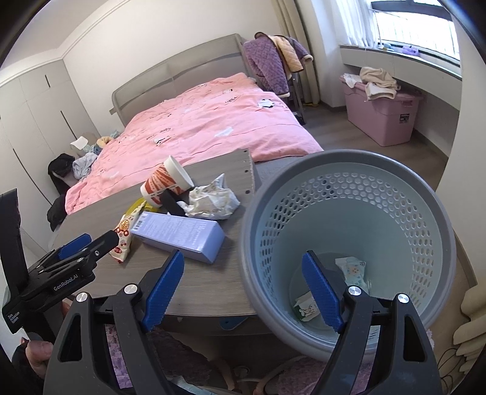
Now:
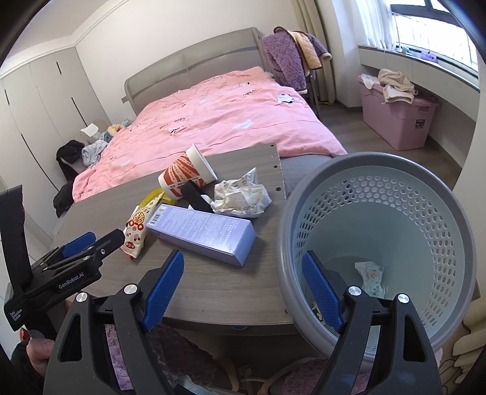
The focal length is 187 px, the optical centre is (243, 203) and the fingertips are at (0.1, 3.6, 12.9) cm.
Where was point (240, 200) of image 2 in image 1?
[208, 204]
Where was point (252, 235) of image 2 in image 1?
[221, 235]
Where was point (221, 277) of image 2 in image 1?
[194, 274]
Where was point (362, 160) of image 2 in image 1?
[327, 158]
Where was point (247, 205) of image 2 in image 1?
[215, 208]
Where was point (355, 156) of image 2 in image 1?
[320, 155]
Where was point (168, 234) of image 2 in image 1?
[148, 237]
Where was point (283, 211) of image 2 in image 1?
[246, 212]
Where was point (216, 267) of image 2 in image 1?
[190, 265]
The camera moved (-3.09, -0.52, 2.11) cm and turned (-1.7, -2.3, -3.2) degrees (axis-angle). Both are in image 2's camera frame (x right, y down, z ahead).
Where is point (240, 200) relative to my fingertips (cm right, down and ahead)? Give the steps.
In image 1: (208, 204)
Lens distortion: small
Without the rotation = (208, 204) rotated by (1.7, 2.3, 3.2) degrees = (216, 197)
Parallax in x = 216 - 240 = -24 px
Pixels from centre = 216 - 243 = -27 px
Depth = (focal length * move right - pixels from centre * move ahead) / parallax = (187 * (-3.09) - (-27) * 2.11) / (-24) = (-577.83 - (-56.97)) / (-24) = -520.86 / (-24) = 21.7 cm
Right of the camera = (x - centre x) * depth / focal length = (240 - 243) * 21.7 / 187 = -0.3 cm
Down from the camera = (y - centre y) * depth / focal length = (200 - 203) * 21.7 / 187 = -0.3 cm
From the fingertips = (right, down, depth) - fingertips = (-0.3, -0.3, 21.7) - (0.1, 3.6, 12.9) = (-0.4, -3.9, 8.8) cm
Between the fingers? no
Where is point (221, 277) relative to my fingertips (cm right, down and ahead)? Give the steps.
In image 1: (194, 274)
Lens distortion: too large to triangulate
Depth by eye ~ 19.4 cm
Right of the camera ~ -2.4 cm
Down from the camera ~ 8.2 cm
From the fingertips = (right, down, depth) - fingertips = (-2.4, 8.2, 19.4) - (0.1, 3.6, 12.9) = (-2.5, 4.6, 6.5) cm
Between the fingers? no
